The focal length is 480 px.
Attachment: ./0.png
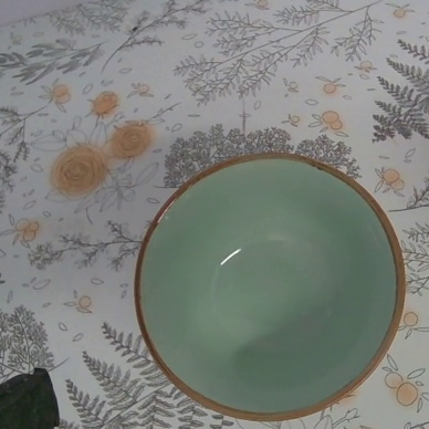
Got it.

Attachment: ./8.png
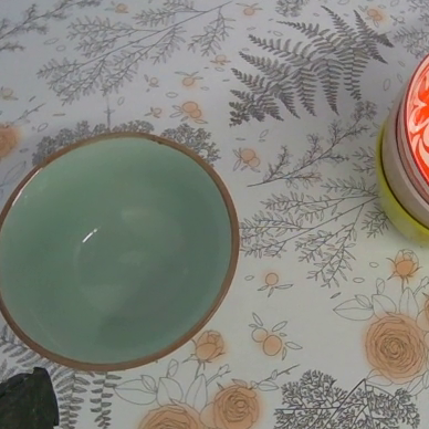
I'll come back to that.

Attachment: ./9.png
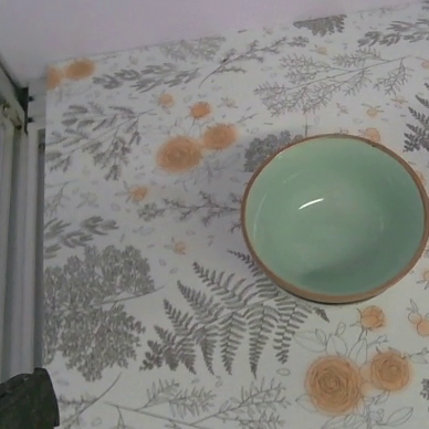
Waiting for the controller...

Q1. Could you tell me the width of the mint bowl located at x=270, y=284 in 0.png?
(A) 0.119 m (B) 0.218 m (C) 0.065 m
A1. (A) 0.119 m

